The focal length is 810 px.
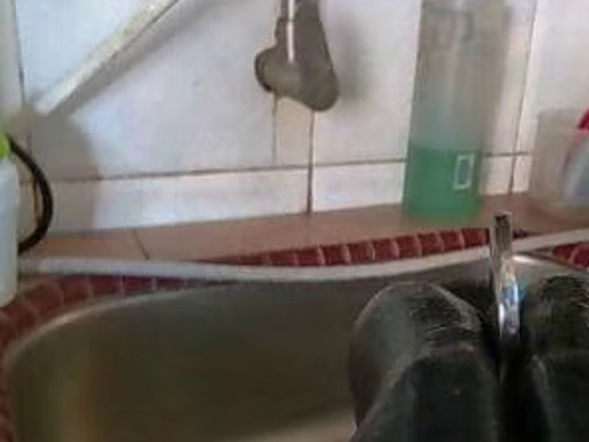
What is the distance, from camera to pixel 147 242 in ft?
1.876

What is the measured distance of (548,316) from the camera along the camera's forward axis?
88 mm

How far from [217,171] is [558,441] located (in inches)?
21.64

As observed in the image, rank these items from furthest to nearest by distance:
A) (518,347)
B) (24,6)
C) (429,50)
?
(429,50) → (24,6) → (518,347)

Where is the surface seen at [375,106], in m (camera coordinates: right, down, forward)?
(0.065, -0.089, 0.634)

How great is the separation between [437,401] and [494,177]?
0.655 m

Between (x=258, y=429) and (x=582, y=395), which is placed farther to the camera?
(x=258, y=429)

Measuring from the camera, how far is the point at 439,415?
6.6cm

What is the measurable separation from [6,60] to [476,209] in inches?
13.70

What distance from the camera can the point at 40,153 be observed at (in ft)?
1.820

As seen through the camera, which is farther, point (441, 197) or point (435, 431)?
point (441, 197)

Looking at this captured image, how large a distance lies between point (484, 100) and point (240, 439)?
31.0cm

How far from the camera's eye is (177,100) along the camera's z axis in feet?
1.891

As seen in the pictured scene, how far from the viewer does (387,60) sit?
0.626 meters

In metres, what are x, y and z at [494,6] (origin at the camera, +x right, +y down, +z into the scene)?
(0.149, -0.159, 0.593)

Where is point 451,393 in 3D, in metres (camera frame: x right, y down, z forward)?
(0.014, 0.015, 0.069)

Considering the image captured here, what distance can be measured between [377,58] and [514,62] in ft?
0.430

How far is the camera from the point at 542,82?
0.685 metres

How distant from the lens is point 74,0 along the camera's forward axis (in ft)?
1.746

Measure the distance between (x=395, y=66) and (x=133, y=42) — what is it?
0.641 ft

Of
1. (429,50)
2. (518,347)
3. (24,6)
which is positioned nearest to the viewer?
(518,347)

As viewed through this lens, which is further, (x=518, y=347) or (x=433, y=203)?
(x=433, y=203)

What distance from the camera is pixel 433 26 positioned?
586mm
